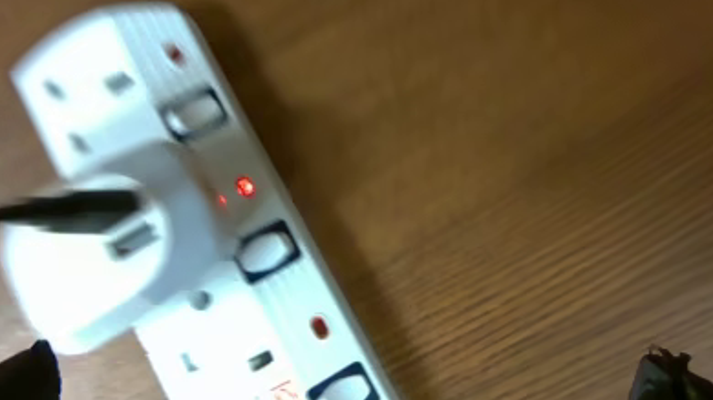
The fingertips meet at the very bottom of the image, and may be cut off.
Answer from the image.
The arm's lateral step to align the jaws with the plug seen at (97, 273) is 2.8 inches to the left.
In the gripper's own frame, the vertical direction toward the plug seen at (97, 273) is down.
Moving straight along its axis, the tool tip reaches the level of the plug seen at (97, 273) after 2.7 inches.
